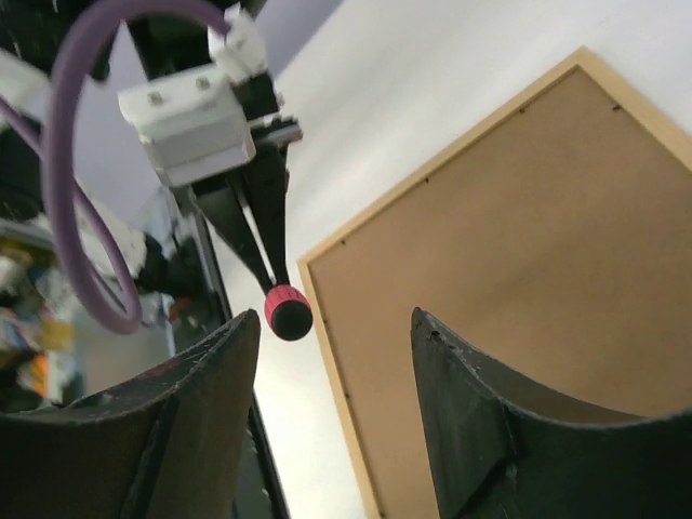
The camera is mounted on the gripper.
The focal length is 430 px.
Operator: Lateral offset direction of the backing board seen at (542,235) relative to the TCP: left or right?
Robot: The answer is right.
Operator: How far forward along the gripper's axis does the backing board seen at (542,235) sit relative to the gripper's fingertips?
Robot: Looks like 7.8 inches.
